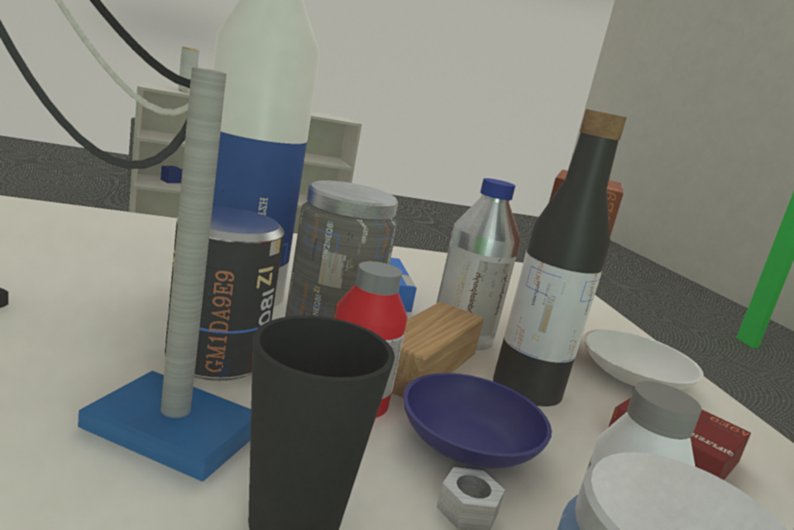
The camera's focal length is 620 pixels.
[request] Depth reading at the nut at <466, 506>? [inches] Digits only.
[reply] 13.2
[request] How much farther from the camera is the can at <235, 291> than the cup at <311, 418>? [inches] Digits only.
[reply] 5.9
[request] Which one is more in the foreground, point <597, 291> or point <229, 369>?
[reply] point <229, 369>
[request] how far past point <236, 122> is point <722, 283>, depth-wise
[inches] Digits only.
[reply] 137.1
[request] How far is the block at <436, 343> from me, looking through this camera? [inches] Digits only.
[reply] 18.9
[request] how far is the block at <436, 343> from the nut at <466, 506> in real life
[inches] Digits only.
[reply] 6.3
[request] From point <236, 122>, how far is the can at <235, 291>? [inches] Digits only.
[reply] 6.6
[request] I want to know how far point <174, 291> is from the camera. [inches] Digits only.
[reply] 13.4
